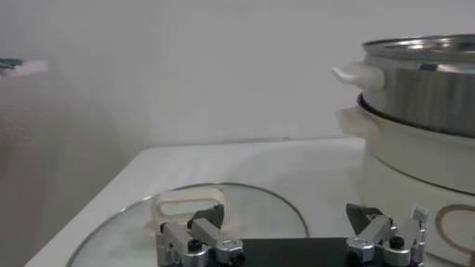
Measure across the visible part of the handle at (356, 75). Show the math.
Physical span ≈ 5.4 cm
Edges: (334, 75), (383, 75)
Span in pixels = 383 - 334 = 49 px
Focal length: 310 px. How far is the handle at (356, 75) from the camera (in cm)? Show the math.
Distance = focal length · physical span / span in pixels = 310 · 5.4 / 49 = 34.2 cm
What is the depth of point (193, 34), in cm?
62.0
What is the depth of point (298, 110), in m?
0.677
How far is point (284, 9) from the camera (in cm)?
60.5
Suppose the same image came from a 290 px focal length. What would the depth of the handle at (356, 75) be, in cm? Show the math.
Distance = focal length · physical span / span in pixels = 290 · 5.4 / 49 = 32.0 cm
